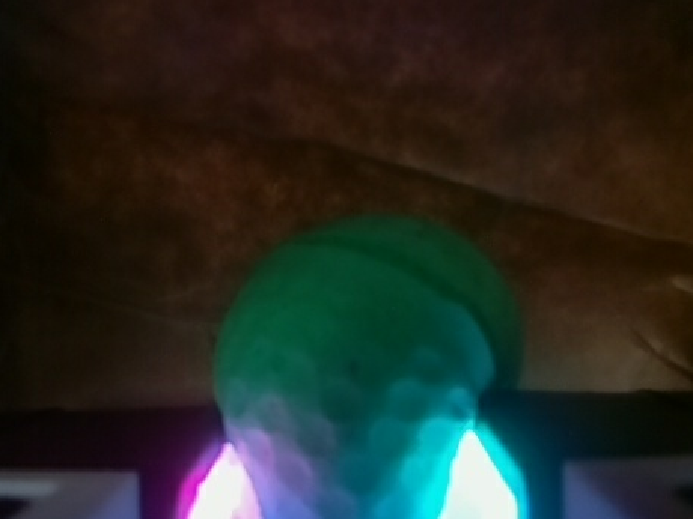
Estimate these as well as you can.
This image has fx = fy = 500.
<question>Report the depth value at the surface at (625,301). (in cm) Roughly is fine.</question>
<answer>7</answer>
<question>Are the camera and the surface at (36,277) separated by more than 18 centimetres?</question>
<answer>no</answer>
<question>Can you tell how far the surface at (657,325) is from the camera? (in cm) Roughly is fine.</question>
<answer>7</answer>
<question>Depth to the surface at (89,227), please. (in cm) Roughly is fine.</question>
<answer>7</answer>
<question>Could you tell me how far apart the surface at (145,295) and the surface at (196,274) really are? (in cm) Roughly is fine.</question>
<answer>1</answer>
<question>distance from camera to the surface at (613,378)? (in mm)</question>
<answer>72</answer>
